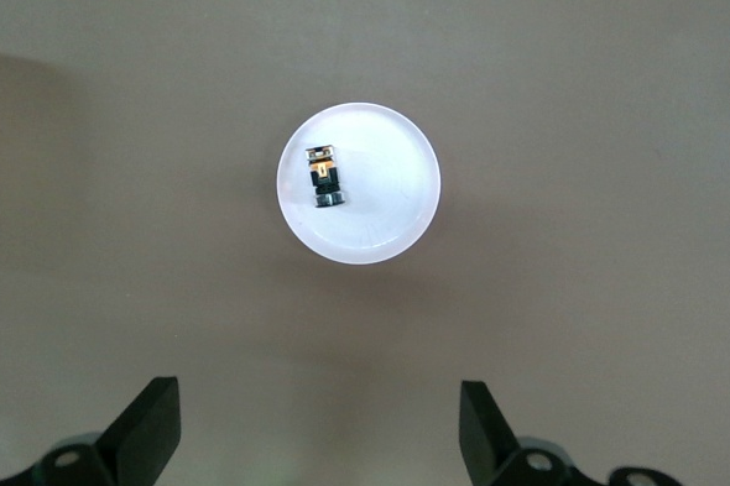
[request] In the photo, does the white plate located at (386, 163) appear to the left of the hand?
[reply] no
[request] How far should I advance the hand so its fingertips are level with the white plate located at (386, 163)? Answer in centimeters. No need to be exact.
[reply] approximately 39 centimeters
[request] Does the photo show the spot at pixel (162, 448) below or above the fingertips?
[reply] below
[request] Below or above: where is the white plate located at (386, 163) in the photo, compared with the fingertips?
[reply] above
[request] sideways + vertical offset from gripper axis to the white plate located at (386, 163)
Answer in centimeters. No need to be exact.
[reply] 5 centimeters to the right; 8 centimeters up
